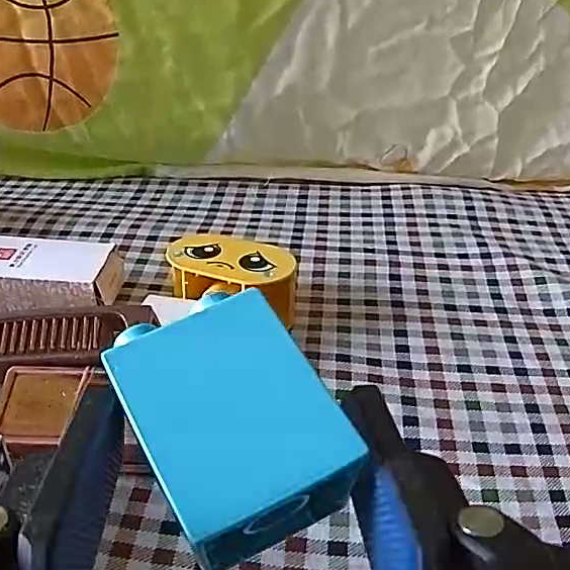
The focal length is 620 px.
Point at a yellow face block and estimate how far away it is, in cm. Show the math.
Location: (229, 273)
Opposite edges: (165, 254), (296, 289)
Apparent size = √((296 - 165)² + (289 - 254)²) = 136 px
Real size ≈ 6.4 cm
Distance from the camera = focal length · real size / apparent size = 620 · 6.4 / 136 = 29.2 cm
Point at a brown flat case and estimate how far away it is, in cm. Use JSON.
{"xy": [38, 404], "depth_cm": 22.0}
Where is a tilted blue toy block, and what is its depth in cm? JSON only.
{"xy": [234, 424], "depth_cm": 9.6}
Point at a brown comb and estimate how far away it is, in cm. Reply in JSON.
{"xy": [38, 339], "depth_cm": 24.6}
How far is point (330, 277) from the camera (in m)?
0.328
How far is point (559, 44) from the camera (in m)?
0.362
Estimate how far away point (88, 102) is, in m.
0.393
